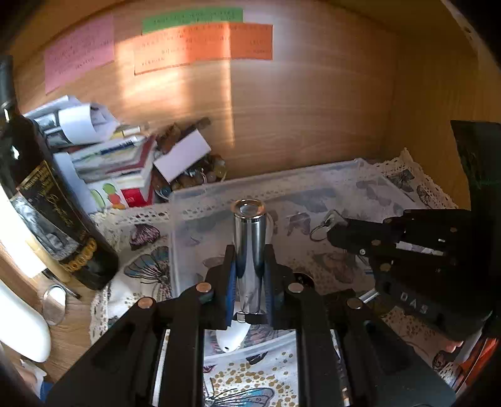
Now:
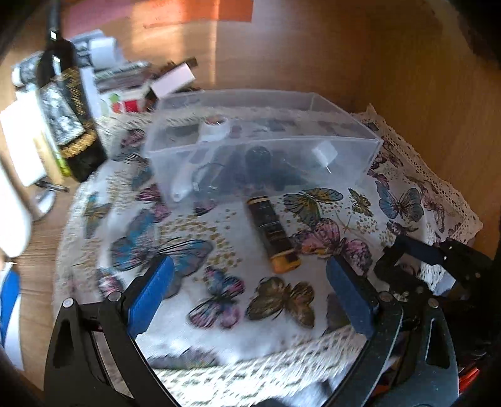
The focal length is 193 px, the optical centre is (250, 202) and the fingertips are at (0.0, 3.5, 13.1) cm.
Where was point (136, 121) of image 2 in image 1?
[144, 215]
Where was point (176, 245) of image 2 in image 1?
[233, 395]
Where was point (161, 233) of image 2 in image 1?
[214, 386]
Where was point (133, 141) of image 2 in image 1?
[145, 242]
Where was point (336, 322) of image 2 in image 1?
out of view
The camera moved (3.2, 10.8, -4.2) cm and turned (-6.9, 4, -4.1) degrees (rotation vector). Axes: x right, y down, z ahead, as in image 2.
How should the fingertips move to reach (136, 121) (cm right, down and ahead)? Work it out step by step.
Match in image 1: (144, 215)
Lens distortion: too large to triangulate
Estimated depth ≈ 24.3 cm
Right of the camera ≈ -17.8 cm
Down from the camera ≈ -12.6 cm
From the fingertips = (right, down, depth) − fingertips = (-17.8, -12.6, 24.3) − (0.0, 3.5, 13.1) = (-17.8, -16.1, 11.2) cm
Between the fingers? no
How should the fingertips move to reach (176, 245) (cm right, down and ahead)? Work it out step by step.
Match in image 1: (233, 395)
Lens distortion: too large to triangulate
Estimated depth ≈ 15.4 cm
Right of the camera ≈ -6.4 cm
Down from the camera ≈ 3.7 cm
From the fingertips = (right, down, depth) − fingertips = (-6.4, 3.7, 15.4) − (0.0, 3.5, 13.1) = (-6.4, 0.2, 2.3) cm
Between the fingers? no
